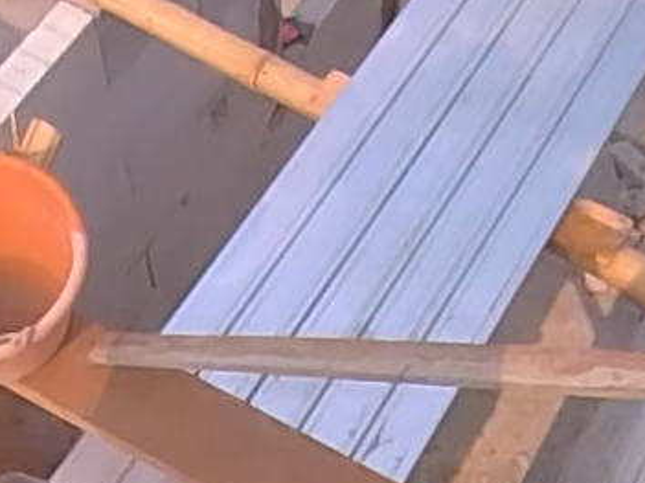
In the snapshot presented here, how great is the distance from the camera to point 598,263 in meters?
1.612

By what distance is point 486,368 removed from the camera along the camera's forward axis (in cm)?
88.2

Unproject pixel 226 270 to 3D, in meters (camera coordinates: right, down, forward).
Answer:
(-0.143, 0.044, 1.677)

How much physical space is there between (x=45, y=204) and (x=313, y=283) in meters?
0.528

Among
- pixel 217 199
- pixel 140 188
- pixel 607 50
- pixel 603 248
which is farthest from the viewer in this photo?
pixel 217 199

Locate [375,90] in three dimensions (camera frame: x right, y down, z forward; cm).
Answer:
(8.1, -22.8, 171.5)

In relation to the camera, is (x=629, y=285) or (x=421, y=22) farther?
(x=421, y=22)

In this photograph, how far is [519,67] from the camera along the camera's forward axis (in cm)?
175.5

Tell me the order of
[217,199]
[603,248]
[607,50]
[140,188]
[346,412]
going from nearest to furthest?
1. [346,412]
2. [603,248]
3. [607,50]
4. [140,188]
5. [217,199]

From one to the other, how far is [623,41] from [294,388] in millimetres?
774

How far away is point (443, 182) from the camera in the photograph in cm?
166.8

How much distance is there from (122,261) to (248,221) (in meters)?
0.834

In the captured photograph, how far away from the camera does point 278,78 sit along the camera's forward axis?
1.769m

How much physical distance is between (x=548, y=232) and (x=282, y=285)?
0.396 metres

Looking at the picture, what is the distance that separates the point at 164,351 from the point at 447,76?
788mm

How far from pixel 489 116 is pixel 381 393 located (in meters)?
0.513

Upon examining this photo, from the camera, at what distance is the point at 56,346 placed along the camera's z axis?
1228 mm

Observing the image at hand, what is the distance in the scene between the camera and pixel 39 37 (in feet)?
6.164

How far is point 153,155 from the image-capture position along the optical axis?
7.672 ft

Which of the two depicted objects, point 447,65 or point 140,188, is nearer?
point 447,65

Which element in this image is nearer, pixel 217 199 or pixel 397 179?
pixel 397 179

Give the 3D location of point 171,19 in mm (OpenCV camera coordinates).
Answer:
(-245, -360, 1835)

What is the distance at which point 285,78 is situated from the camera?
177.2cm
